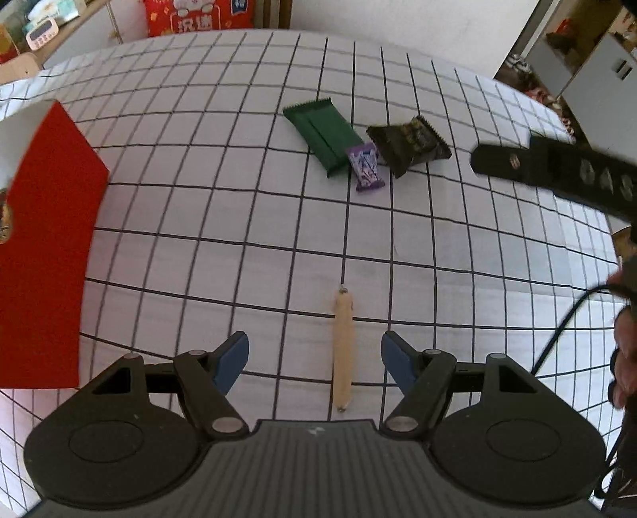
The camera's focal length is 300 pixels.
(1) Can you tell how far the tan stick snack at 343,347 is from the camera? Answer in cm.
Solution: 19.8 cm
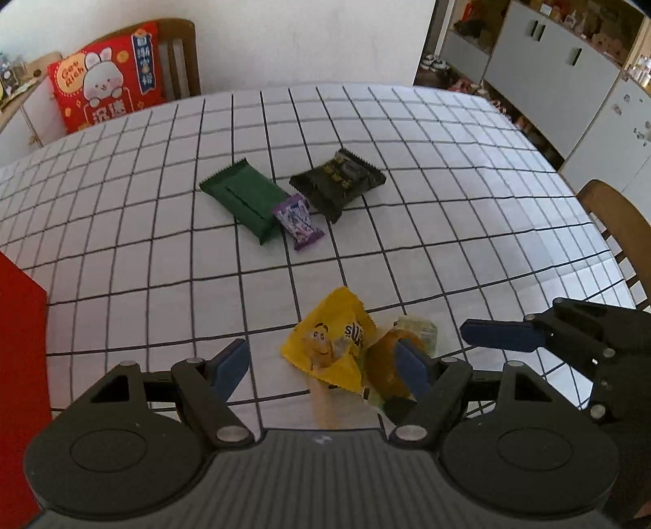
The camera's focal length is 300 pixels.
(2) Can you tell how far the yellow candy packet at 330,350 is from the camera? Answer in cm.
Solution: 16.8 cm
